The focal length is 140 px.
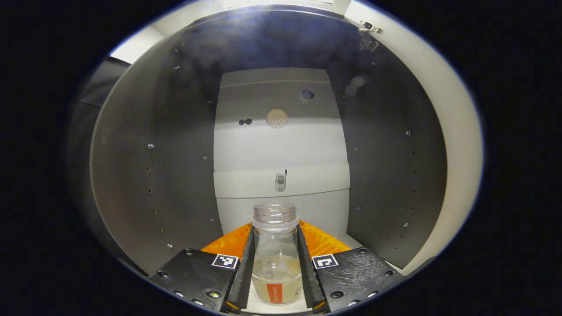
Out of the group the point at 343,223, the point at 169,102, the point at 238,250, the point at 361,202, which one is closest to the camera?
the point at 238,250

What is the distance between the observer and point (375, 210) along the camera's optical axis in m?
0.203

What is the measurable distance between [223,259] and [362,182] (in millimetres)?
288

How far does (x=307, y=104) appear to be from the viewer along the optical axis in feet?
1.114

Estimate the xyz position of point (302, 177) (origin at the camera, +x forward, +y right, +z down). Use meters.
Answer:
(0.311, 0.050, 0.048)

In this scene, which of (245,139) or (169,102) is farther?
(245,139)

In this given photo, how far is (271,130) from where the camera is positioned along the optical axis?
0.327 metres

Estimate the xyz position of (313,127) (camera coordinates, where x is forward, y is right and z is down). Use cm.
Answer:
(32.9, 8.2, -8.8)

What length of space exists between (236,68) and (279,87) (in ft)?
0.528

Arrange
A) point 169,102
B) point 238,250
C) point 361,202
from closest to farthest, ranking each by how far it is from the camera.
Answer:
point 238,250
point 169,102
point 361,202

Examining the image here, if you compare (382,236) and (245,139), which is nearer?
(382,236)

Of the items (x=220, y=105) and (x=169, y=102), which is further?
(x=220, y=105)

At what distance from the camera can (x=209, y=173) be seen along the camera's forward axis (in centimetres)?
28.8

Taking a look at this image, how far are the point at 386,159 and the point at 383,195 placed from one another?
7.2cm

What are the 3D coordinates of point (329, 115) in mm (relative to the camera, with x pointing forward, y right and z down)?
(335, 129, -132)

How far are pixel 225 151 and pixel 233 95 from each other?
0.186 metres

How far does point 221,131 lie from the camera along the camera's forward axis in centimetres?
32.4

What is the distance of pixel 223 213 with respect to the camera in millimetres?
300

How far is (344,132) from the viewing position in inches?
12.83

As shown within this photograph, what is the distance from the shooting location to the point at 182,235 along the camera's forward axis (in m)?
0.147

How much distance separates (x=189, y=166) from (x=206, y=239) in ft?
0.574

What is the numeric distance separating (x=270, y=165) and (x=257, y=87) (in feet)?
0.824

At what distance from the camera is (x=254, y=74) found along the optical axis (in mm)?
349
